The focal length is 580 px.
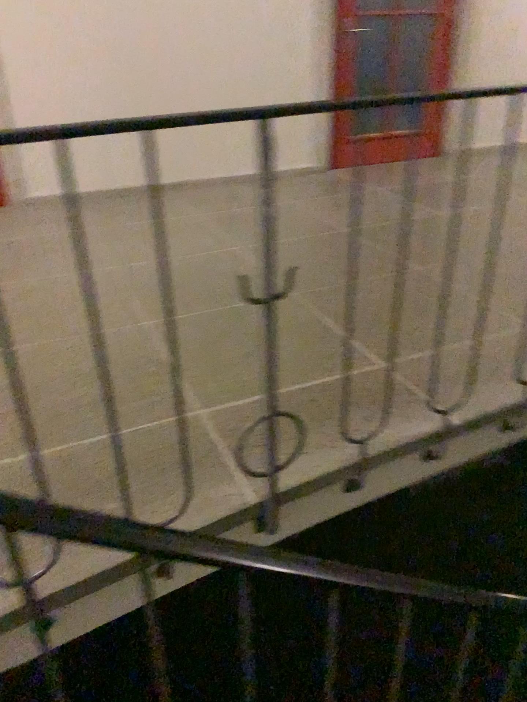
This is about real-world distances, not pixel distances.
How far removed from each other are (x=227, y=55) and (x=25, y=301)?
2379 millimetres

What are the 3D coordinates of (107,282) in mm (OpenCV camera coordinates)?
(-731, -287, 2740)

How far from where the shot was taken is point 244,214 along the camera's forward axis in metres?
3.55

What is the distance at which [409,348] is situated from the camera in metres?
2.12

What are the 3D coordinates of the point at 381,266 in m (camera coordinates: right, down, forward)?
(0.58, -0.38, 2.85)

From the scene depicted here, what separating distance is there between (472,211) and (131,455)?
2785 millimetres

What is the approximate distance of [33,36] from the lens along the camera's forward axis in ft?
11.6

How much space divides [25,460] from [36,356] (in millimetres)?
621

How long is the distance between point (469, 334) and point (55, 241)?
8.11ft

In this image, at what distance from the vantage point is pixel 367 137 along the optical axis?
455 centimetres

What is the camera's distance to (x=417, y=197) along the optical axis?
151 inches

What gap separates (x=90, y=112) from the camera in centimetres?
379

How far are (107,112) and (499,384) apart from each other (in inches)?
121

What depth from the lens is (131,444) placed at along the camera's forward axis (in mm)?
1632

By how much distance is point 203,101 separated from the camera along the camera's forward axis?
398 cm

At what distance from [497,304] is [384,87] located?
101 inches

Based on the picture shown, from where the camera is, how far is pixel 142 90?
3.82 metres

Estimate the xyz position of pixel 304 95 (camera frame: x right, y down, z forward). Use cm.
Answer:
(30, -175, 412)
